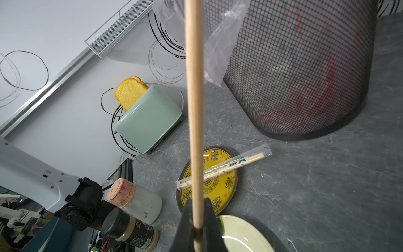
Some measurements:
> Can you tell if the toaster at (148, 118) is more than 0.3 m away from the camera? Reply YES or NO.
YES.
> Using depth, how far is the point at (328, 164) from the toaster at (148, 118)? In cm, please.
Approx. 48.3 cm.
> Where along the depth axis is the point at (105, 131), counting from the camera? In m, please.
Approx. 0.624 m.
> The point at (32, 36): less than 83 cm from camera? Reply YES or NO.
YES.
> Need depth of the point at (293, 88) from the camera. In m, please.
Approx. 0.176 m.
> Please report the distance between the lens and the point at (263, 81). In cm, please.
Approx. 18.2 cm.
